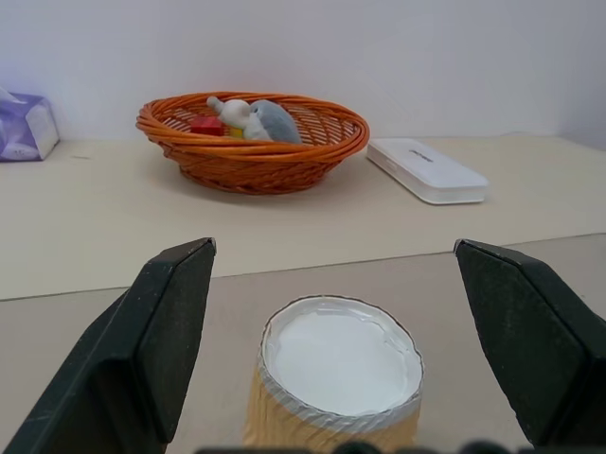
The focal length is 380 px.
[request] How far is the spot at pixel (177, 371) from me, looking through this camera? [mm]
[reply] 73 millimetres
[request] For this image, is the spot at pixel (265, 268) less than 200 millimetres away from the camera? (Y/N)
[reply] N
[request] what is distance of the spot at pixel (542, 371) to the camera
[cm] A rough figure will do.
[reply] 7 centimetres
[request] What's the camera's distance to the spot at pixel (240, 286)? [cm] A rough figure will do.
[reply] 27 centimetres
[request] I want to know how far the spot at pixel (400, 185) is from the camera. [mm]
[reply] 490 millimetres
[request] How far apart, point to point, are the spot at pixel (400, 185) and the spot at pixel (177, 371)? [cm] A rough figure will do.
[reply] 45 centimetres
